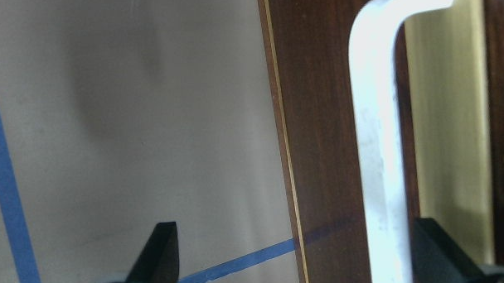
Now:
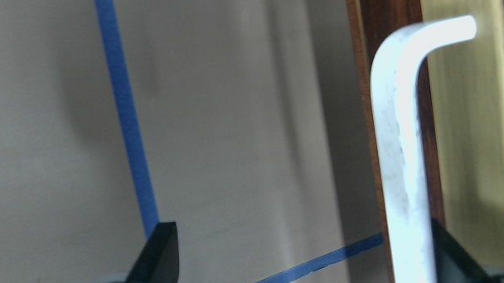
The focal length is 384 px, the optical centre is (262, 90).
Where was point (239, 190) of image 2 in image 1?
[126, 193]
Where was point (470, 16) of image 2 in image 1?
moved
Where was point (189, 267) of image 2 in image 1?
[66, 275]
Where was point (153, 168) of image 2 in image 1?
[22, 167]
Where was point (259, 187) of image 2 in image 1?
[151, 190]
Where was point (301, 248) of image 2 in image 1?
[200, 255]
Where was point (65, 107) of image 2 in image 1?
out of view
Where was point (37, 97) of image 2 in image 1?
out of view
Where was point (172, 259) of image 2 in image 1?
on the gripper
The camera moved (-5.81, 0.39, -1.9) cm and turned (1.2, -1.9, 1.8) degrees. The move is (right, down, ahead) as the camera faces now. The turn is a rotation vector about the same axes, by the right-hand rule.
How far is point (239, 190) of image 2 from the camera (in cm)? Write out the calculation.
Match in image 1: (126, 193)
Lens distortion: small
Without the rotation = (126, 193) rotated by (-1.2, 1.9, -1.8) degrees = (143, 204)
Disparity in x = 143 − 239 = -96 px
Pixels from centre = 143 − 262 = -119 px
Depth = (focal length × move right − pixels from centre × move ahead) / disparity = (384 × (-5.81) − (-119) × (-1.9)) / (-96) = (-2231.04 − 226.1) / (-96) = -2457.14 / (-96) = 25.6 cm
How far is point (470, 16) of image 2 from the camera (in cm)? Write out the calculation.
Match in image 1: it moved, so can't triangulate
Estimated depth ≈ 15.2 cm
